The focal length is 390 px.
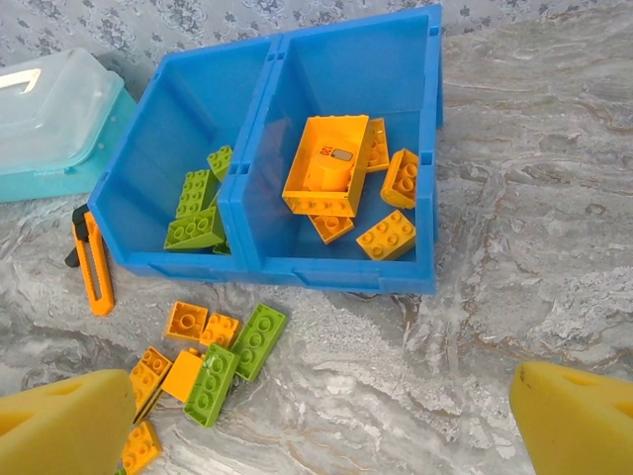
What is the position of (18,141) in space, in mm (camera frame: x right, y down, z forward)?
(-351, -114, 448)

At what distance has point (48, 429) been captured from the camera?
0.066 metres

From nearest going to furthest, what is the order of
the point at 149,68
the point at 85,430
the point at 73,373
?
1. the point at 85,430
2. the point at 73,373
3. the point at 149,68

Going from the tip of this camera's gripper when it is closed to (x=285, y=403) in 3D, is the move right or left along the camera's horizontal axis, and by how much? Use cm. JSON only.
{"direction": "left", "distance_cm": 2.9}

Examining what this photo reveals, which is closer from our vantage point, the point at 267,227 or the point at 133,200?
the point at 267,227

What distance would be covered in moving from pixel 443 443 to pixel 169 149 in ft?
1.285

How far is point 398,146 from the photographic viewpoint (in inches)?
16.28

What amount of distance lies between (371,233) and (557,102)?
0.236 metres

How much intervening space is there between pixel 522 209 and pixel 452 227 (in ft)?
0.205

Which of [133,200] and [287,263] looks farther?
[133,200]

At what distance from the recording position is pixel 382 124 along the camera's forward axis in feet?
1.302

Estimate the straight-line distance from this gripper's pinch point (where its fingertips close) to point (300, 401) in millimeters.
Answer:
251

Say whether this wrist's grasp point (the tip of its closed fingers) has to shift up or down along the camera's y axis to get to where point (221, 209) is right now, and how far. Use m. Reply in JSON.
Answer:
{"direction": "up", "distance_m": 0.058}

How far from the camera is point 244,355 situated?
13.63 inches

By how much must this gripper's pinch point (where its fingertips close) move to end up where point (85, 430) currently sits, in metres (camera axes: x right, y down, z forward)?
(-0.047, 0.003, -0.017)

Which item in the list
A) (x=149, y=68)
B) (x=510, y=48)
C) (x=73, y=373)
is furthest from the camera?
(x=149, y=68)

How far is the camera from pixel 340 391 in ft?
1.037

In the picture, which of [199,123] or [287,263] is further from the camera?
[199,123]

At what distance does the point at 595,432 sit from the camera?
6.7 centimetres

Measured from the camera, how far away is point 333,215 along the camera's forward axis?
1.186 ft

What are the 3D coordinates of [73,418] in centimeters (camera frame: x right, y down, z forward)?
(-4.6, 3.4, 7.3)

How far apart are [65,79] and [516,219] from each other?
52.1 centimetres

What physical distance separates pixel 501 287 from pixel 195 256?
269mm

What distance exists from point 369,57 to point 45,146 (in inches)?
15.24

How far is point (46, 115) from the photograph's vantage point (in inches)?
17.06

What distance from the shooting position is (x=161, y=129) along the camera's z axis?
0.423 m

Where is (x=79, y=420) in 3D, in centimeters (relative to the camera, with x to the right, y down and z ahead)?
(-4.6, 3.5, 7.4)
